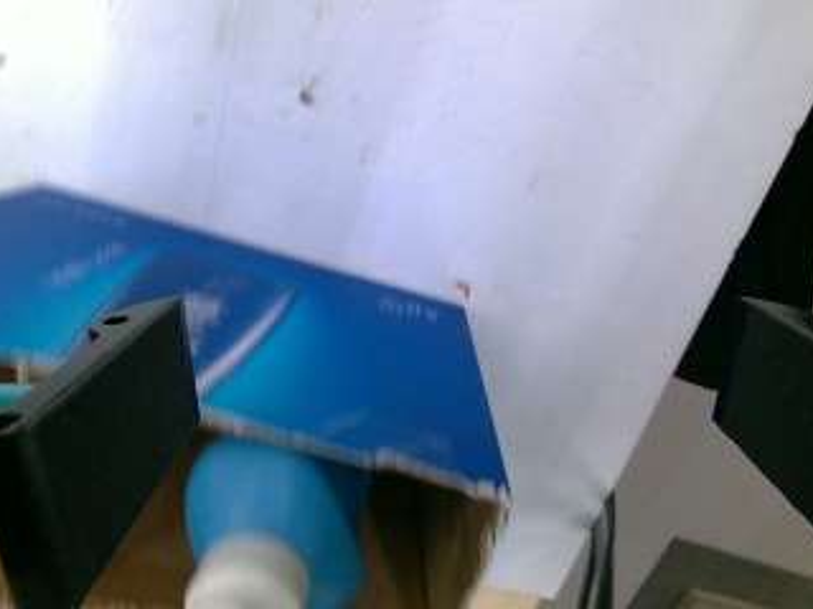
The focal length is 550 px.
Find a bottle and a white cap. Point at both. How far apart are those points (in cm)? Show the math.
Bottle: pixel (273, 501), depth ≈ 16.7 cm
White cap: pixel (250, 577), depth ≈ 15.0 cm
Offset across the image ≈ 1.5 cm
Depth offset = 16.7 − 15.0 = 1.7 cm
Straight-line distance = √(offset across the image² + depth offset²) = √(1.5² + 1.7²) = 2.3 cm
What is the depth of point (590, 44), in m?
0.278
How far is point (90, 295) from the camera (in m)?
0.203
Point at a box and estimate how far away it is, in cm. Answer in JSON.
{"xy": [336, 371], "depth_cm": 20.9}
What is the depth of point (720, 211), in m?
0.309
